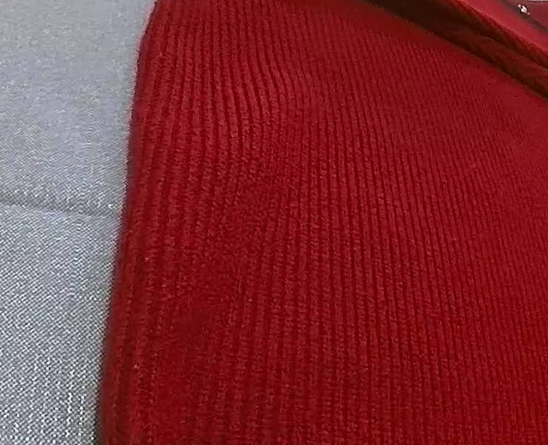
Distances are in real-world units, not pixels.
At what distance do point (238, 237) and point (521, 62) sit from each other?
1.099ft

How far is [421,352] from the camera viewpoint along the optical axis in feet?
0.666

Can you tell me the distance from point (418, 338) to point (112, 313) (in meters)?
0.114

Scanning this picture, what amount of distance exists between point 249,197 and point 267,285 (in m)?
0.039

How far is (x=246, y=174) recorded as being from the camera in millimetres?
223

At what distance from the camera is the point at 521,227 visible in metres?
0.287

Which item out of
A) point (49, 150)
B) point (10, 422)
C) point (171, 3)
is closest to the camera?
point (10, 422)

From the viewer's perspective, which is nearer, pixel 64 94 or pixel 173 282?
pixel 173 282

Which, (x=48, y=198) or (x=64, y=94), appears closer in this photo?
(x=48, y=198)

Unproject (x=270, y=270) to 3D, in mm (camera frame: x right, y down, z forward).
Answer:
(-1, 17, 197)

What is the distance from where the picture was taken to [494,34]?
40.3 centimetres

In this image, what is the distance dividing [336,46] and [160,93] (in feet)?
0.419

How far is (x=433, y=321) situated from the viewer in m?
0.214

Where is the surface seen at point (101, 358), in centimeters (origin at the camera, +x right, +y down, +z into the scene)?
(-5.4, 4.2, 16.4)

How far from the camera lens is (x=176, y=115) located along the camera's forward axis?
232 mm

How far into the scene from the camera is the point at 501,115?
35.8 centimetres

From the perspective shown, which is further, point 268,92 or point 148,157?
point 268,92

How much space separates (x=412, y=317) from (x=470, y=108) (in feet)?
0.622

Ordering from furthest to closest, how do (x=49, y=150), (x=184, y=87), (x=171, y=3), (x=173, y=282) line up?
(x=171, y=3) → (x=184, y=87) → (x=49, y=150) → (x=173, y=282)

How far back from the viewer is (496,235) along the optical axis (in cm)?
27.0

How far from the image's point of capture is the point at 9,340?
0.161 m

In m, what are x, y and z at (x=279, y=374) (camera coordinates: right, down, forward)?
(0.003, 0.048, 0.175)

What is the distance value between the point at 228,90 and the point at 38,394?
0.159 m
